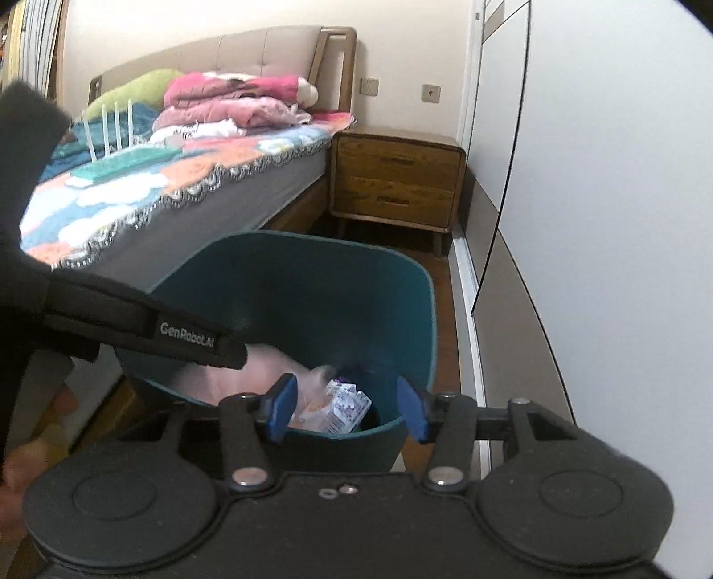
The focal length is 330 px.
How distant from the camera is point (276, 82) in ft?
3.173

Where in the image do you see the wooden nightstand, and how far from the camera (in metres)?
[397, 178], 1.142 metres

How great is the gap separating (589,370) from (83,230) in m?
0.572

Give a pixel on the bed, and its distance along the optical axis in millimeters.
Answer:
(205, 180), 478 millimeters

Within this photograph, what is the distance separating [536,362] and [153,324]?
442 millimetres

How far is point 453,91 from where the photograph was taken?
121.1 cm

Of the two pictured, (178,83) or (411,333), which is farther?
(178,83)

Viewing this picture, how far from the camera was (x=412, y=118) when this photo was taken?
1.325m

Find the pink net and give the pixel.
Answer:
(268, 370)

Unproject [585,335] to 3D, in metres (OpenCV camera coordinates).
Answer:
(0.239, 0.031, 0.286)

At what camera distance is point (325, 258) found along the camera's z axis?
33.4cm

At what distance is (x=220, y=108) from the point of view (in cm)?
76.1

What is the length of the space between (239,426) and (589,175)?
1.355 ft

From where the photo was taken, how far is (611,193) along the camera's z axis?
0.252 meters

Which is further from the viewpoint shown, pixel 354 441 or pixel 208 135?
pixel 208 135

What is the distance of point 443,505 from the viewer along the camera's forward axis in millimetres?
49

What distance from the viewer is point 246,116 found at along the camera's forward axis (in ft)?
2.474

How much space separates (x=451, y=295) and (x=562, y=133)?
2.439 feet

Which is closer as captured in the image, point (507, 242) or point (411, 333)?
point (411, 333)

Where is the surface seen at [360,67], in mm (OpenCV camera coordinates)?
(19, -1079, 1221)
